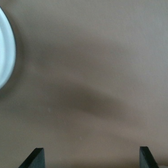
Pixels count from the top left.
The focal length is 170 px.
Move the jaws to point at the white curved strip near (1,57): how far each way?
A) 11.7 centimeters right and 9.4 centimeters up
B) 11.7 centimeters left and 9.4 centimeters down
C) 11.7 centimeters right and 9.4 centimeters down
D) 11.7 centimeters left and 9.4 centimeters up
D
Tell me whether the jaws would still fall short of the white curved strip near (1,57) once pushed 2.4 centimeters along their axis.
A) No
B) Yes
B
